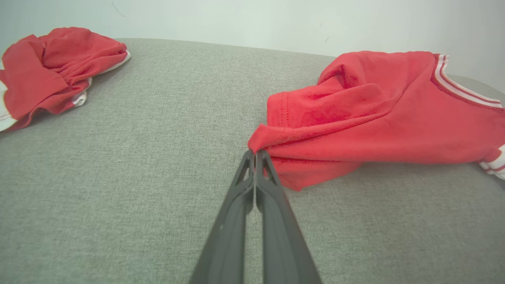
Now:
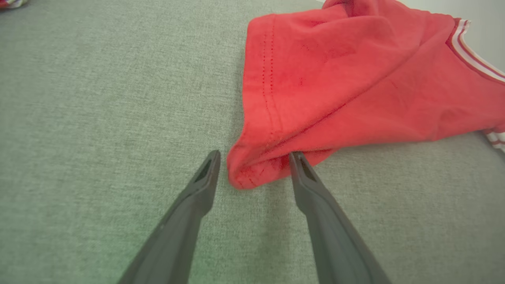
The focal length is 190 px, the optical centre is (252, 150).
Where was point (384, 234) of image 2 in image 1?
[401, 270]
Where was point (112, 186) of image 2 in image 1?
[181, 253]
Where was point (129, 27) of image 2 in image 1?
[172, 115]
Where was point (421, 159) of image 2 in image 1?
[423, 197]
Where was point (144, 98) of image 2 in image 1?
[194, 176]
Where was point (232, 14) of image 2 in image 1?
[247, 89]
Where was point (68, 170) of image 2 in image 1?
[147, 244]
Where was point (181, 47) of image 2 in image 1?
[214, 127]
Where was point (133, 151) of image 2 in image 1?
[193, 222]
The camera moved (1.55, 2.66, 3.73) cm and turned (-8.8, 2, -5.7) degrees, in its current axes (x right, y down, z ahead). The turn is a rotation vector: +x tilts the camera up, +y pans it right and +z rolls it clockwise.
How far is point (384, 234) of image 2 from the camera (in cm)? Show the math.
In image 1: (401, 270)
Lens distortion: too large to triangulate
Depth by eye ≈ 12.0 cm
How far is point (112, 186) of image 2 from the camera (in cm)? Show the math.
In image 1: (181, 253)
Lens distortion: small
Corrected for the turn = (181, 253) rotated by (8.8, -2, 5.7) degrees = (170, 212)
Parallax in x = 170 − 112 = 58 px
Pixels from centre = 170 − 252 = -82 px
Depth = (focal length × move right − pixels from centre × move ahead) ÷ parallax = (190 × 1.55 − (-82) × 3.73) ÷ 58 = (294.5 − (-305.86)) ÷ 58 = 600.36 ÷ 58 = 10.4 cm
